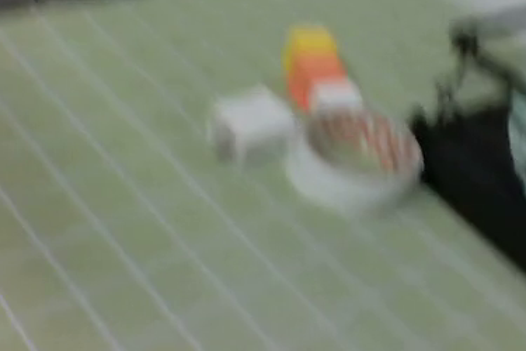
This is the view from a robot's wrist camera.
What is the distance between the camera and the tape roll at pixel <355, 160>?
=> That's 65.1 centimetres.
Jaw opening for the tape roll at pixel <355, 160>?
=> About 9.8 centimetres, judging by the image.
